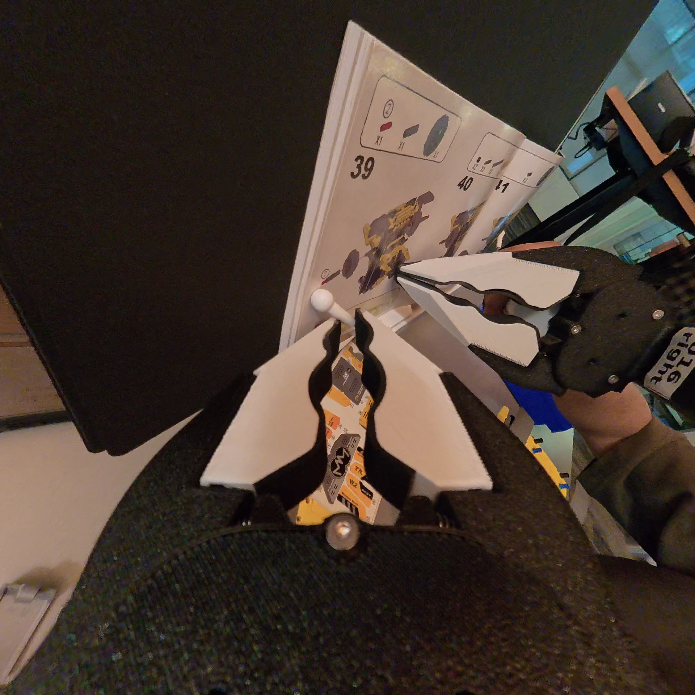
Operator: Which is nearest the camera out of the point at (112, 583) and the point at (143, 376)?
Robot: The point at (112, 583).
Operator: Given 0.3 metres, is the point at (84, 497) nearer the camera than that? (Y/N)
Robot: Y.
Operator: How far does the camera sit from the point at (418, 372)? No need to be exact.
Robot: 0.10 metres.
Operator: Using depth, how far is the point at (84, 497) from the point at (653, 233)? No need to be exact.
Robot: 6.51 metres.
